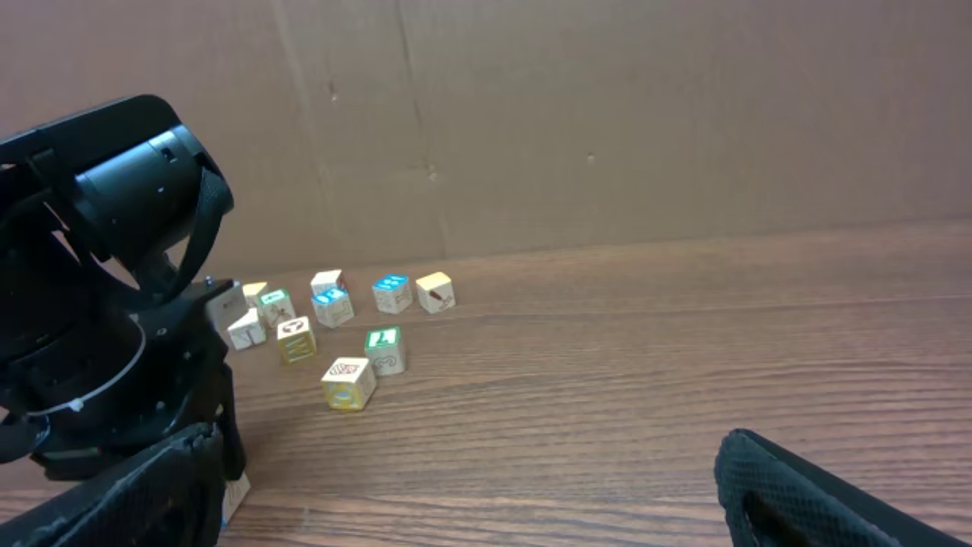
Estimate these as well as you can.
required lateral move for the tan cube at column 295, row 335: Left
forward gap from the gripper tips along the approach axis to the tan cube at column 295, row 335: 0.33 m
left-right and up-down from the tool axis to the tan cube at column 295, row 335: 0.18 m left; 0.18 m down
